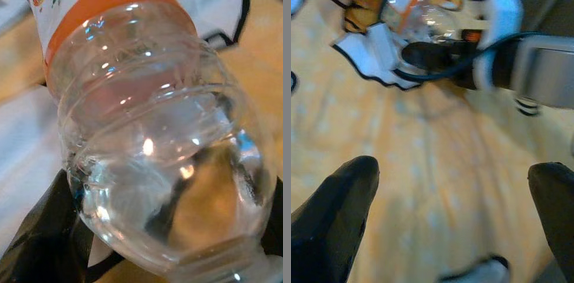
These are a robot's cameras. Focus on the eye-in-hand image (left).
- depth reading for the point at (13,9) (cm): 16.1
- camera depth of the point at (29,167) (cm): 10.4
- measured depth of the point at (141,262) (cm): 6.5
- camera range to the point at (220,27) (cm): 14.3
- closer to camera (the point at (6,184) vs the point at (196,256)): point at (196,256)
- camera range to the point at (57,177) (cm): 7.9
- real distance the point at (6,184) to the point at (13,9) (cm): 12.6
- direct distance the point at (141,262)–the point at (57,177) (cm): 3.7
